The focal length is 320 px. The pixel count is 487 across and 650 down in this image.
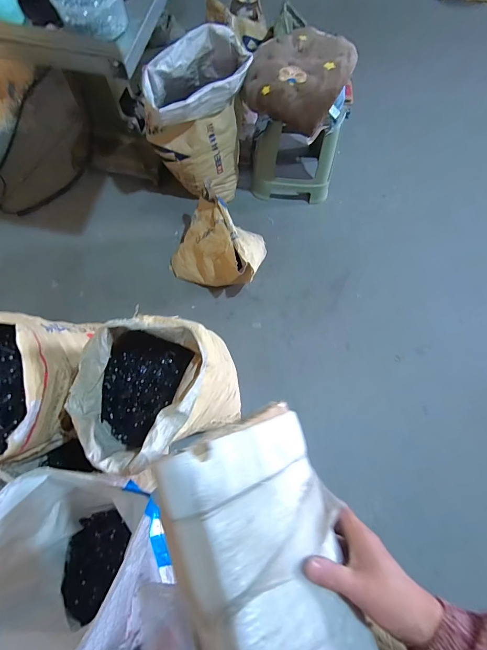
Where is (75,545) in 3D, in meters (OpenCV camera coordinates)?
(-0.505, 0.664, 0.976)

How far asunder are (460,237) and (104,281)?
5.838ft

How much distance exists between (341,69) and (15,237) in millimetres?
1562

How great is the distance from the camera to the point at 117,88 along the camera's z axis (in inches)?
55.92

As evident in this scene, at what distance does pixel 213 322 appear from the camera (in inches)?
55.36

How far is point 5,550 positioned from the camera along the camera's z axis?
699 millimetres

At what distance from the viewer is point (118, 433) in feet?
2.813

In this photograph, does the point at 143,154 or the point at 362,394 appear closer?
the point at 362,394

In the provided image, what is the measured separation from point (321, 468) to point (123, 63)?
144.2cm

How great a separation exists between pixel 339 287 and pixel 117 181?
1205mm

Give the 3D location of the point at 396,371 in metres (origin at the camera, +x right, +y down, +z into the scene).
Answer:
(0.636, 0.195, 1.347)

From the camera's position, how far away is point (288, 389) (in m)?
1.399

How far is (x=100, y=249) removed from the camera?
1556mm

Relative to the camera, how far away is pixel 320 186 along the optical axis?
1540 millimetres

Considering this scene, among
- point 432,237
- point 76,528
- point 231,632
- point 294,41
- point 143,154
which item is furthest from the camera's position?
point 432,237

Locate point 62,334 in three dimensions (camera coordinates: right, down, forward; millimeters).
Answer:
(-555, 28, 993)

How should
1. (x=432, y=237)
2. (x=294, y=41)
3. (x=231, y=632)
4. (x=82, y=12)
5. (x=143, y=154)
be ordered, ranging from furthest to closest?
(x=432, y=237) > (x=143, y=154) > (x=294, y=41) > (x=82, y=12) > (x=231, y=632)

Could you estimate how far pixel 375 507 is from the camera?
127.8 cm

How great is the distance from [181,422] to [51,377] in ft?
1.194

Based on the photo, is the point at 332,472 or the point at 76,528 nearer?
the point at 76,528

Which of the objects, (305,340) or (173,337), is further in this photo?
(305,340)

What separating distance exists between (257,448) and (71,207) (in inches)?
66.34

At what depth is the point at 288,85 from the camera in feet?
3.783
